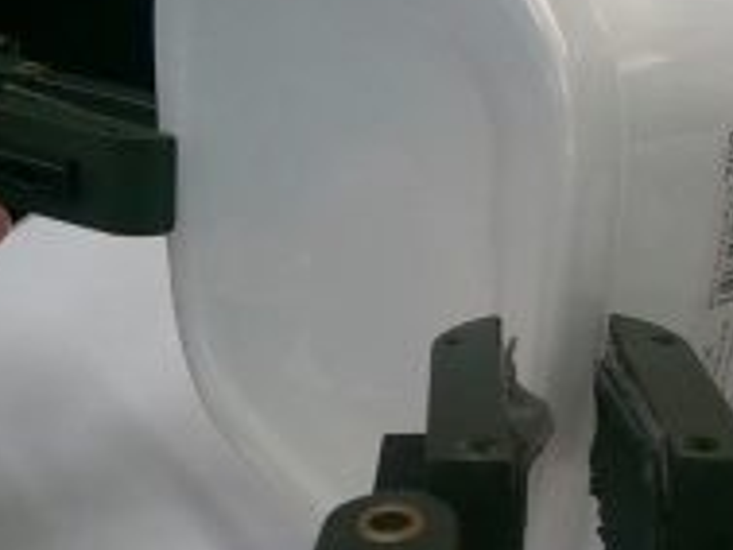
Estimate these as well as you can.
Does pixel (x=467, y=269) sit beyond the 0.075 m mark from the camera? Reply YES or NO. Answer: YES.
